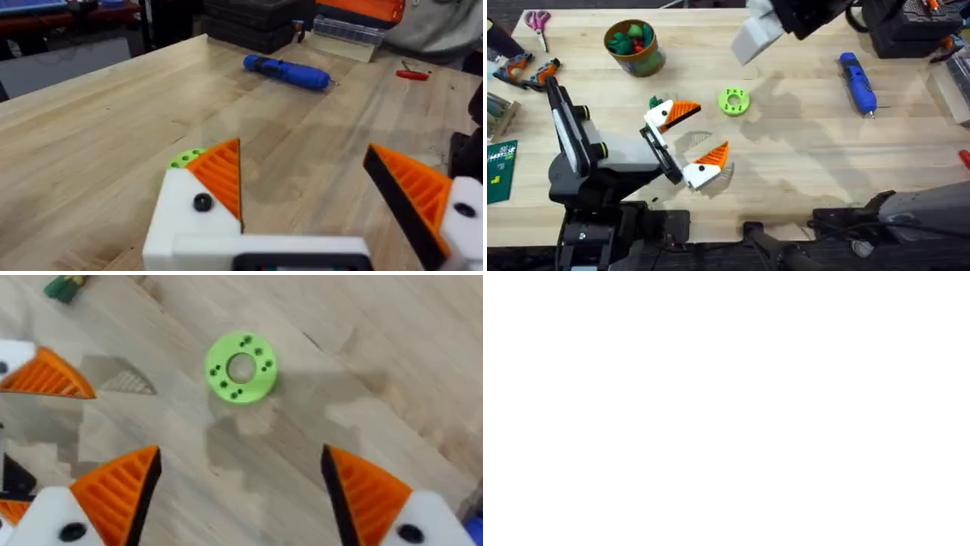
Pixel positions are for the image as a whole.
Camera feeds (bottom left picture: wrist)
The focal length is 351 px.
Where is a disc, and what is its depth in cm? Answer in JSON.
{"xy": [241, 366], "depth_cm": 44.5}
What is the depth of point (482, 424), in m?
0.445
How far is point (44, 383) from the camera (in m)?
0.291
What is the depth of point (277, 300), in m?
0.435
